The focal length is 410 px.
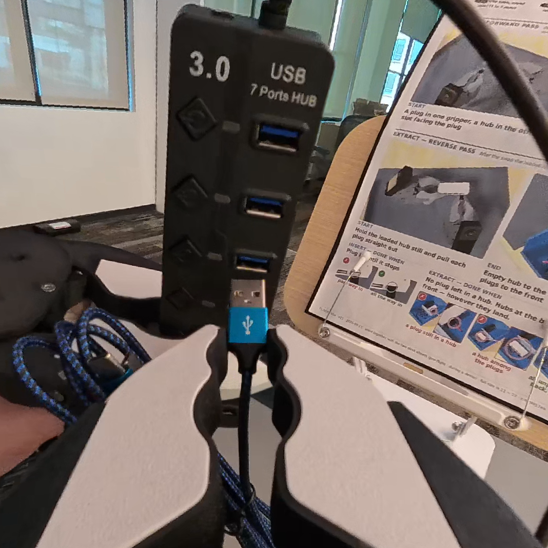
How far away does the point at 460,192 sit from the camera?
1.371 feet

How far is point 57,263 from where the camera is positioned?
18.6 centimetres

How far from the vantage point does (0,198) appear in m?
2.660

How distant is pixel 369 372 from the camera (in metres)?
0.588

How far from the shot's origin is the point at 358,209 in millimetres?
462

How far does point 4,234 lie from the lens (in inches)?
7.58

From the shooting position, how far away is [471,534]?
61mm

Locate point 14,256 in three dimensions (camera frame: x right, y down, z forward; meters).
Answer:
(-0.115, -0.006, 0.182)

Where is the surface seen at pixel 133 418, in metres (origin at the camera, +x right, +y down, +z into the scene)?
(-0.031, 0.032, 0.084)

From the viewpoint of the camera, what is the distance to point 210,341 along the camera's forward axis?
11.5cm

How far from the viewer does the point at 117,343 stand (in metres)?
0.155
